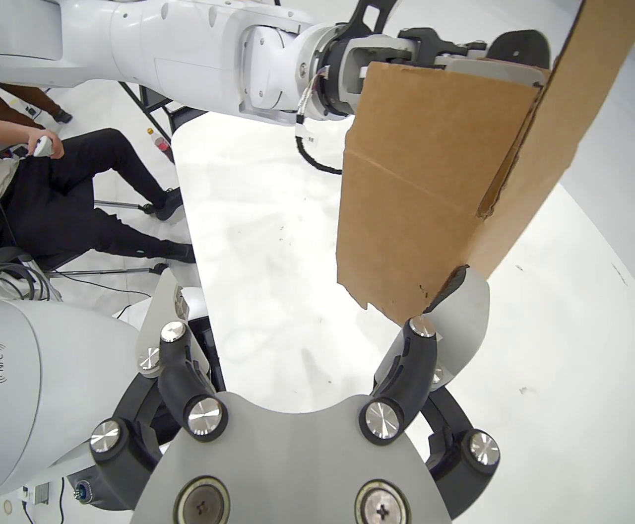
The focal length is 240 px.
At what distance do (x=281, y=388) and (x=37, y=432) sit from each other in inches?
10.02

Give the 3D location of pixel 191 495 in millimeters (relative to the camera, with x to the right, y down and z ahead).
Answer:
(-22, 49, 48)

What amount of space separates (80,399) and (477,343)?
378 mm

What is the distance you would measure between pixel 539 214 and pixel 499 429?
30.8 centimetres

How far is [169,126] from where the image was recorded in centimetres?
128.4

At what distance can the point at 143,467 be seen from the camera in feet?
0.203

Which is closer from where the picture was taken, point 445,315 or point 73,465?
point 445,315

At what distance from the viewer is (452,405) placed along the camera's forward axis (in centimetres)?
8.1

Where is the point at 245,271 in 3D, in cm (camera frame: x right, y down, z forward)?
(-8.7, 2.3, 39.3)

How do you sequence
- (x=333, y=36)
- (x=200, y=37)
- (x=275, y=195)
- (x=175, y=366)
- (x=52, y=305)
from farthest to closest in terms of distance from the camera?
(x=275, y=195), (x=52, y=305), (x=200, y=37), (x=333, y=36), (x=175, y=366)

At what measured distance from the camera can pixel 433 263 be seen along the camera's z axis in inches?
4.73

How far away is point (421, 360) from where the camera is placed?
2.89 inches

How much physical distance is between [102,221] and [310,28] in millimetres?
877

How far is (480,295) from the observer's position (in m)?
0.086

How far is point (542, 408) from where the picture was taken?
25.4 centimetres

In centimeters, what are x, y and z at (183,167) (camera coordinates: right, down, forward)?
(-24.0, -19.1, 50.2)

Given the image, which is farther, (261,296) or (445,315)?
(261,296)

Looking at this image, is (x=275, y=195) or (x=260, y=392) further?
(x=275, y=195)

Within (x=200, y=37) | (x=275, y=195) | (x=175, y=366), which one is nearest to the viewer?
(x=175, y=366)

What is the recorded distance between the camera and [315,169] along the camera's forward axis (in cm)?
43.2

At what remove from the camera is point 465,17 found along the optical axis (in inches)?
49.49

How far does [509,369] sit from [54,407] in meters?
0.520

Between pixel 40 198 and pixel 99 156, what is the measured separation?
0.815 feet
